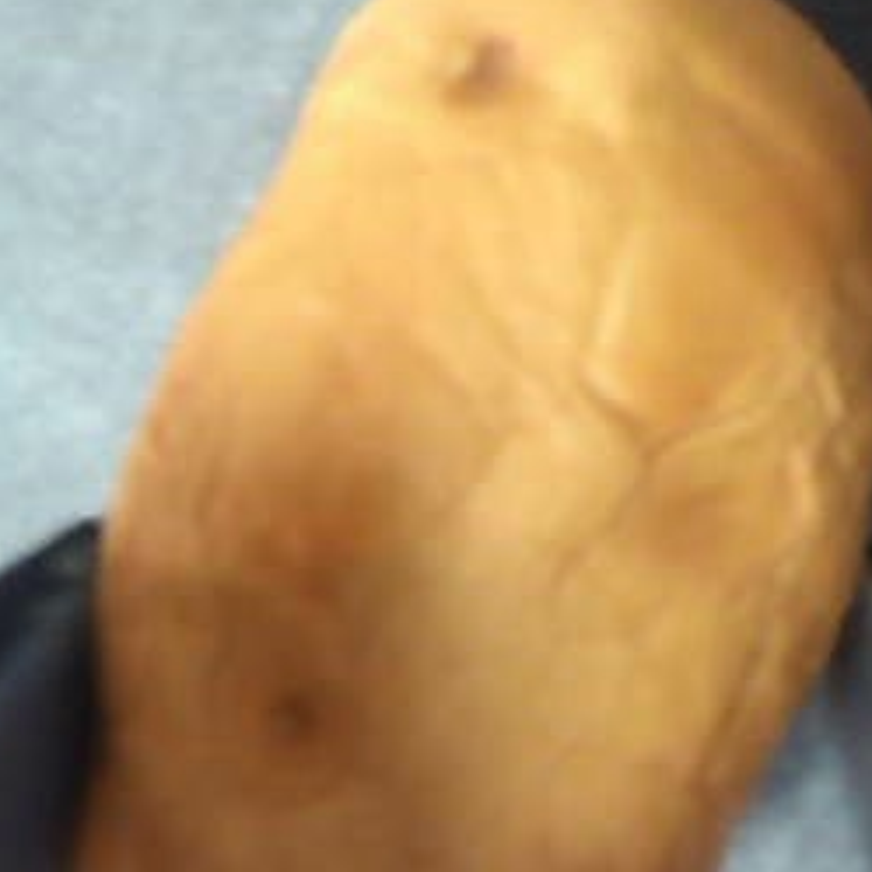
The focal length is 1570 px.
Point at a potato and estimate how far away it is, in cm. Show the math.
Position in the image: (520, 509)
Endpoints: (158, 384), (823, 665)
Span in pixels = √((823 − 158)² + (665 − 384)²) = 722 px
Real span ≈ 4.9 cm
Distance = focal length × real span / span in pixels = 1570 × 4.9 / 722 = 10.7 cm
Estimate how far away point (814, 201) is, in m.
0.106
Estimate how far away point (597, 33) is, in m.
0.109
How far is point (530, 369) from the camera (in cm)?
9.9
